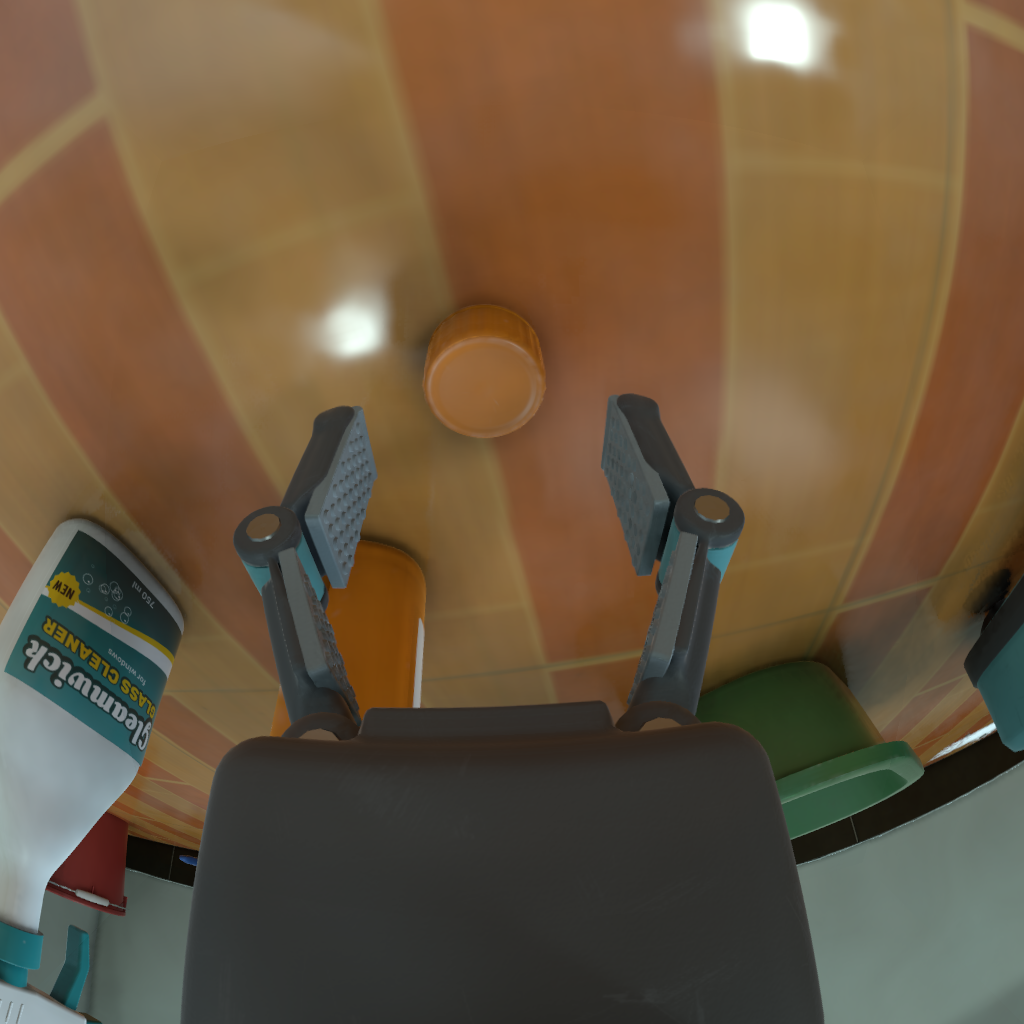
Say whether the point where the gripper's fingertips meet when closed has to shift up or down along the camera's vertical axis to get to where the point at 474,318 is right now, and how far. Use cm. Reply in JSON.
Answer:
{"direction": "up", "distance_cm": 4.6}

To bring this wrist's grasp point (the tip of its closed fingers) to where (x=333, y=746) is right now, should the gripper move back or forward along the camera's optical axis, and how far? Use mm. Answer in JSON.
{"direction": "back", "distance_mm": 80}

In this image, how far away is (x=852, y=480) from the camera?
22.3 centimetres

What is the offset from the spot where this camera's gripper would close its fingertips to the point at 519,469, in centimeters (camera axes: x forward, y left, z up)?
(7.5, -1.0, 0.3)

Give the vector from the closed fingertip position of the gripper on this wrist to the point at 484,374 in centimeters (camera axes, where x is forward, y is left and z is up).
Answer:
(1.9, 0.2, 2.7)

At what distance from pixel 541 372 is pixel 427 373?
0.035 m

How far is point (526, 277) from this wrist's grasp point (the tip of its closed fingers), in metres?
0.065

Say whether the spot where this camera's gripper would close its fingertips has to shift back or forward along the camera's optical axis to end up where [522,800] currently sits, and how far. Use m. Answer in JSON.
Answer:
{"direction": "back", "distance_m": 0.087}

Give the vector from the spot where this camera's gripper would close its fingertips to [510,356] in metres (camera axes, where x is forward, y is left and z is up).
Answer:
(0.015, -0.006, 0.032)

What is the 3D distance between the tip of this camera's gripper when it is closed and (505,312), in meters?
0.056

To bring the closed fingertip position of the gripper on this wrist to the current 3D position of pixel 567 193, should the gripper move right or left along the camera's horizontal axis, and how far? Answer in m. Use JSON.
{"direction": "right", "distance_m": 0.023}

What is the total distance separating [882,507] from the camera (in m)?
0.238

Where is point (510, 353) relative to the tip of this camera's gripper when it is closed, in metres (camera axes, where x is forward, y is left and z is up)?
(0.014, -0.006, 0.033)

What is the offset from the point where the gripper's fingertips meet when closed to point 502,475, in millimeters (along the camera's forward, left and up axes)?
(77, -3, 0)

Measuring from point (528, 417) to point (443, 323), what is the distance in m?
0.042

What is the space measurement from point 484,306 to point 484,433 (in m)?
0.042

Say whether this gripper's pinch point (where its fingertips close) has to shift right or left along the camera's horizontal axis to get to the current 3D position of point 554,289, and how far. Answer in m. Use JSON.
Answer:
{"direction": "right", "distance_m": 0.021}

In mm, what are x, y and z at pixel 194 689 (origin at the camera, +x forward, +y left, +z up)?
(342, 252, -141)

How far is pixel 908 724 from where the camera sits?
555 mm

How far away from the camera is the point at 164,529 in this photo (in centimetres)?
22.3
